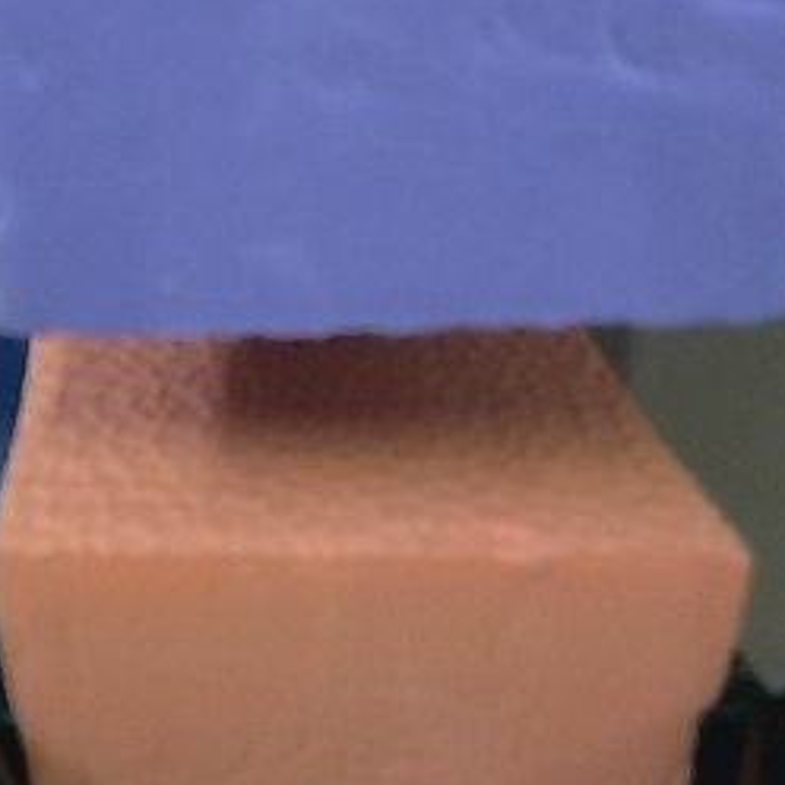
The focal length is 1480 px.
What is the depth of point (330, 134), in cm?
10.3
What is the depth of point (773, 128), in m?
0.103
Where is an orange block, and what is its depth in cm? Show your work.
Position in the image: (368, 615)
Opposite edges: (4, 664), (726, 664)
Apparent size = 726 - 4 = 722 px
Actual size ≈ 5.4 cm
Distance = focal length × actual size / apparent size = 1480 × 5.4 / 722 = 11.1 cm
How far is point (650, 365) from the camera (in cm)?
17.2
